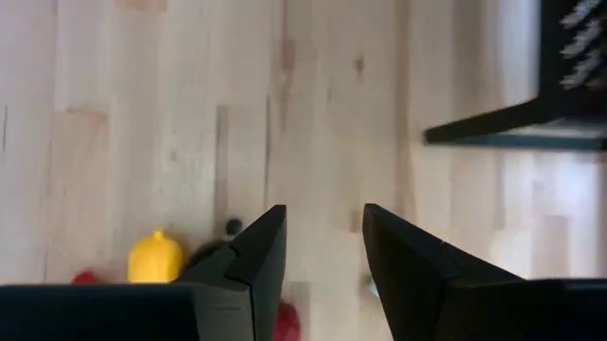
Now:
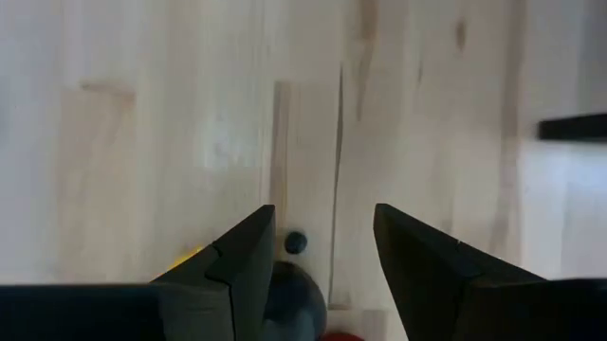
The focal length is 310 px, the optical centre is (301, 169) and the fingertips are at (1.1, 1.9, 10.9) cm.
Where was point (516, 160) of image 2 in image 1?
[408, 161]
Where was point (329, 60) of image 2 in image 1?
[256, 88]
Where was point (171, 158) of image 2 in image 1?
[137, 163]
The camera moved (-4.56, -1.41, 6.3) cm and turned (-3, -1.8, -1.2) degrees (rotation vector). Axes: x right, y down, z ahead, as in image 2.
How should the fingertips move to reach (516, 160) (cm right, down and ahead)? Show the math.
In image 1: (408, 161)
Lens distortion: small
Corrected for the turn = (408, 161) rotated by (3, 1.8, 1.2) degrees = (420, 147)
Parallax in x = 420 - 516 = -96 px
Pixels from centre = 420 - 301 = 119 px
Depth = (focal length · move right - pixels from centre · move ahead) / parallax = (310 · (-4.56) - 119 · 6.3) / (-96) = (-1413.6 - 749.7) / (-96) = -2163.3 / (-96) = 22.5 cm
Right of the camera ≈ 15.8 cm
Down from the camera ≈ -0.6 cm
Offset = (right, down, depth) - fingertips = (15.8, -0.6, 22.5) - (1.1, 1.9, 10.9) = (14.7, -2.5, 11.6) cm
Is that point where the fingertips would close? no
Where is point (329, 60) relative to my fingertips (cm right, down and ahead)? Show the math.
In image 1: (256, 88)
Lens distortion: small
Corrected for the turn = (256, 88) rotated by (3, 1.8, 1.2) degrees = (267, 70)
Parallax in x = 267 - 329 = -62 px
Pixels from centre = 267 - 301 = -34 px
Depth = (focal length · move right - pixels from centre · move ahead) / parallax = (310 · (-4.56) - (-34) · 6.3) / (-62) = (-1413.6 - (-214.2)) / (-62) = -1199.4 / (-62) = 19.3 cm
Right of the camera = (x - centre x) · depth / focal length = (329 - 301) · 19.3 / 310 = 1.7 cm
Down from the camera = (y - centre y) · depth / focal length = (60 - 169) · 19.3 / 310 = -6.8 cm
Offset = (right, down, depth) - fingertips = (1.7, -6.8, 19.3) - (1.1, 1.9, 10.9) = (0.6, -8.7, 8.4) cm
Is that point where the fingertips would close? no
